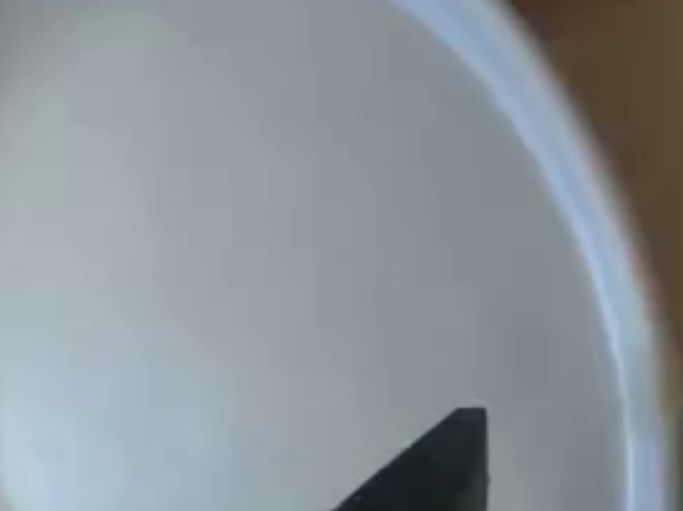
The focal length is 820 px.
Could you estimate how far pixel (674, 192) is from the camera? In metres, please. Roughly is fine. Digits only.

0.26

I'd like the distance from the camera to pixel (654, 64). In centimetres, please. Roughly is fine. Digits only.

26

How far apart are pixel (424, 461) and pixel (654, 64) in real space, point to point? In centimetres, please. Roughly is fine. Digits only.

22

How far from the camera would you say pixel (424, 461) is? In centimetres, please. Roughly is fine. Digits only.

8

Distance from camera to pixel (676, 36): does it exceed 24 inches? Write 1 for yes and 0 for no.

0

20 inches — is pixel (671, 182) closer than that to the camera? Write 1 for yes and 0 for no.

1

